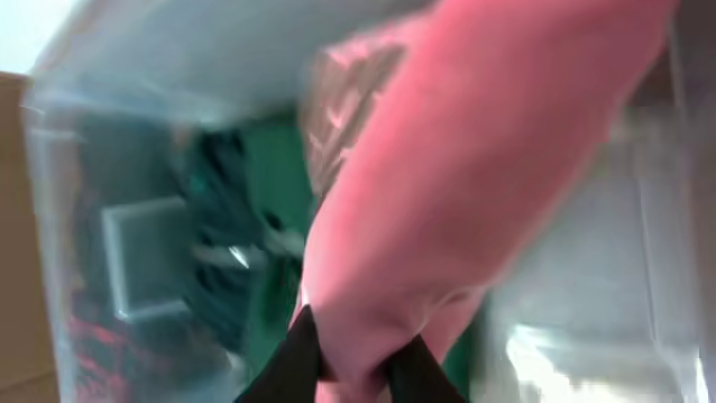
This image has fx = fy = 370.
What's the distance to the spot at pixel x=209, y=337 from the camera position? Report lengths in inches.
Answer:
13.2 in
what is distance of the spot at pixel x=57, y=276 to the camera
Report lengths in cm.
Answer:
26.7 cm
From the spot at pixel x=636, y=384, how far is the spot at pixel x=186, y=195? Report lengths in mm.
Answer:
309 mm
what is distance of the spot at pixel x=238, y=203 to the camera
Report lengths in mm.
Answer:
261 mm
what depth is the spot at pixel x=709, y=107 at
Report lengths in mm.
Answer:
147 mm
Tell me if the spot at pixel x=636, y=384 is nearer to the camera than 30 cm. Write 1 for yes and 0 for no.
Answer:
1
